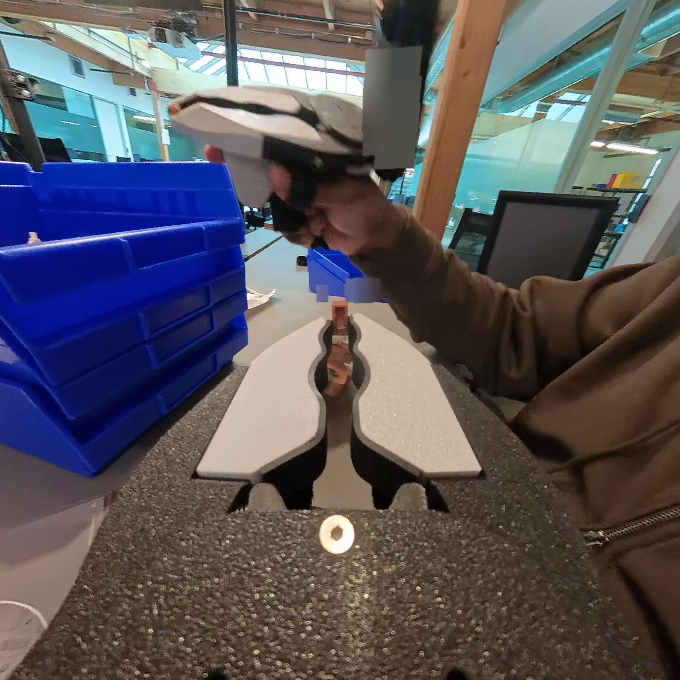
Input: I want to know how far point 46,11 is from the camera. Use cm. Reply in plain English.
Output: The z-distance from the camera to point 46,11 is 421.3 cm.
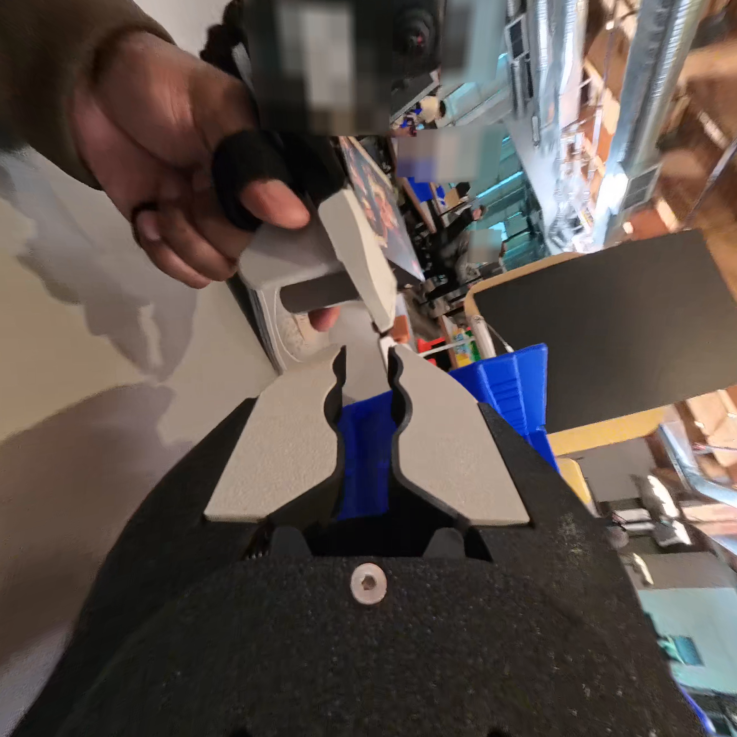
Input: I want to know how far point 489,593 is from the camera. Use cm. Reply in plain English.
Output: The z-distance from the camera to point 489,593 is 4.9 cm.
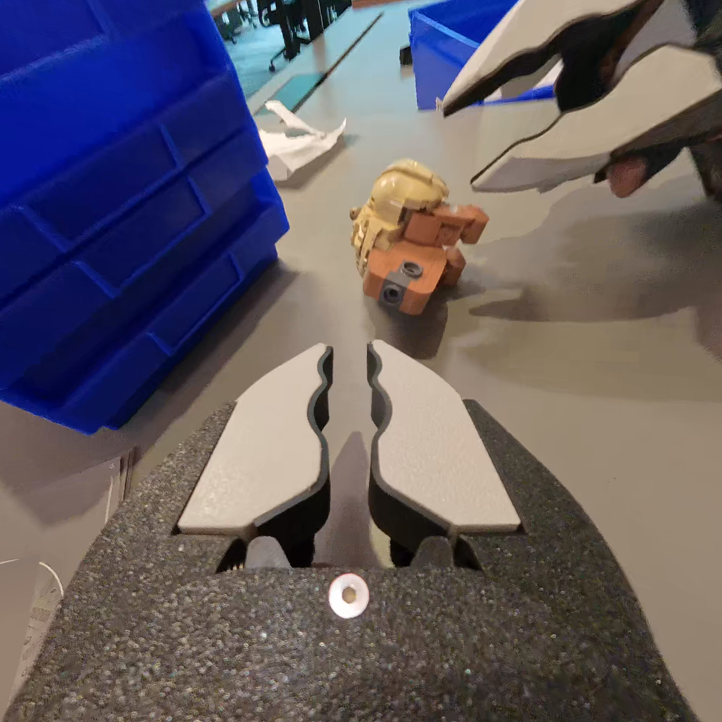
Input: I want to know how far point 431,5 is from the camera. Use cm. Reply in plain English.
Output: The z-distance from the camera to point 431,5 is 54.9 cm.
